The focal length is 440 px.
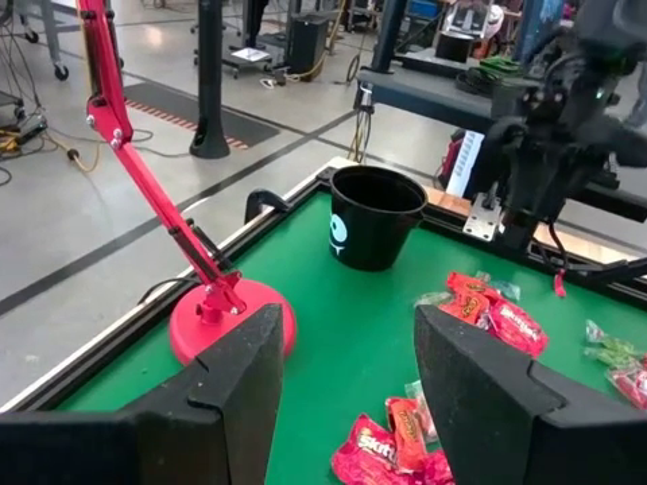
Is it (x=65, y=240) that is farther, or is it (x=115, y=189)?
(x=115, y=189)

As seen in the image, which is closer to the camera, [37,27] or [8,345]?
[8,345]

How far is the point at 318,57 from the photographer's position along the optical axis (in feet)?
14.87

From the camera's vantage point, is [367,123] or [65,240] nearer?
[367,123]

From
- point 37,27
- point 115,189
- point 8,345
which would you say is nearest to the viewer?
point 8,345

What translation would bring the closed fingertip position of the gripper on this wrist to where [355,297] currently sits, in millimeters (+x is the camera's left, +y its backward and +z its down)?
(-37, -509, 57)

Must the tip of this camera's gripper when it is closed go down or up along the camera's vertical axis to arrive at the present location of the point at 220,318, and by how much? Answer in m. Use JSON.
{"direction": "down", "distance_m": 0.068}

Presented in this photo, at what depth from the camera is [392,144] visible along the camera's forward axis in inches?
134.07

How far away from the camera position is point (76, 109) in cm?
309.4

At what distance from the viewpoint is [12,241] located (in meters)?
1.86

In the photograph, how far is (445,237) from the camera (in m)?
0.78

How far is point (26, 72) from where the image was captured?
3.49m

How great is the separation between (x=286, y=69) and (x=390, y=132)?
1616 millimetres

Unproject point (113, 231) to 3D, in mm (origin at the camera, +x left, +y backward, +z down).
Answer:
(990, -2029, -54)

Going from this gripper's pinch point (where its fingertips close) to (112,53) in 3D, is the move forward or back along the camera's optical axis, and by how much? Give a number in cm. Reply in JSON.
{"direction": "forward", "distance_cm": 29.5}

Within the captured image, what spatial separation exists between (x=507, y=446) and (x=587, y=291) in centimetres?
76.2

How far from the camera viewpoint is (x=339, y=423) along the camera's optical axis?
0.45 m

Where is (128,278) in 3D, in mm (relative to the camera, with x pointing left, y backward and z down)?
(802, -1771, 147)

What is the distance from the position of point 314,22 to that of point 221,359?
4874 mm

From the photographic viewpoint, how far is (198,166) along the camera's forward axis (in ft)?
8.81

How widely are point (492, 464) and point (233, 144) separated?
10.182 feet

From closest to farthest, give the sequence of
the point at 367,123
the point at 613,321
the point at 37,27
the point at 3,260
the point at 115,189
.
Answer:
1. the point at 613,321
2. the point at 367,123
3. the point at 3,260
4. the point at 115,189
5. the point at 37,27

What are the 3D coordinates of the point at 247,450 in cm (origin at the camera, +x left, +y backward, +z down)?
(1.2, -6.9, 3.3)

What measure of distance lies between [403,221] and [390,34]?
68.5 cm

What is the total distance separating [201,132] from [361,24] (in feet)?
12.53

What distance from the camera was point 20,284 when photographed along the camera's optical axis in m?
1.66

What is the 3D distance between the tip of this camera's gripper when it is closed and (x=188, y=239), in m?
0.38
